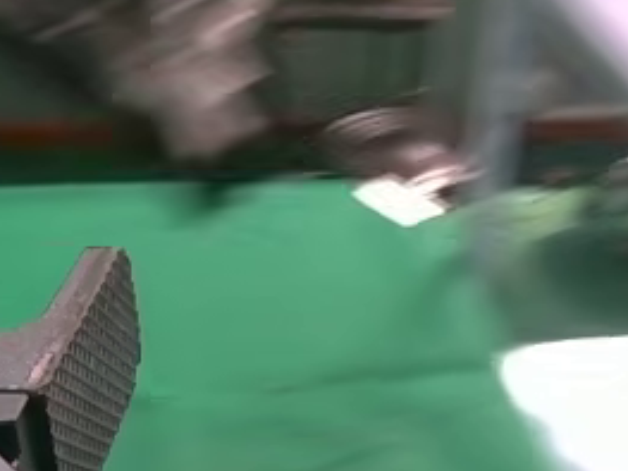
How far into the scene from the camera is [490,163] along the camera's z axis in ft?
2.716

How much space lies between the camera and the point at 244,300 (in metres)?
0.809

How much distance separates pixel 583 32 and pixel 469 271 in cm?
26.9

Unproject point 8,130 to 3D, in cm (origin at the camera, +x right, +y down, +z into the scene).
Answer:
(-70.7, -24.7, 249.9)

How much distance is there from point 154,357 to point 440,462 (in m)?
0.216

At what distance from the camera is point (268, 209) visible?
0.915 m

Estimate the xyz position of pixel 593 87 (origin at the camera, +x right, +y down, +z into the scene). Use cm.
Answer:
(77.8, -41.1, 283.0)

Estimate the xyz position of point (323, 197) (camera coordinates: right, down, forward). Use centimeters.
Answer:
(1.1, -3.4, 93.7)

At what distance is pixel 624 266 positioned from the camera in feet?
7.903

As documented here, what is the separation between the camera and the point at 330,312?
0.800 meters

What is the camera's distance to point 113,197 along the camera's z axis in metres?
0.920

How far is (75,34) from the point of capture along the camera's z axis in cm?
33.7

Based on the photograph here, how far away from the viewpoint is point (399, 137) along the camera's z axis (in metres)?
1.887

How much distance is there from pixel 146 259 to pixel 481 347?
0.274 m

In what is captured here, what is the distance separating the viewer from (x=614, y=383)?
2.990ft
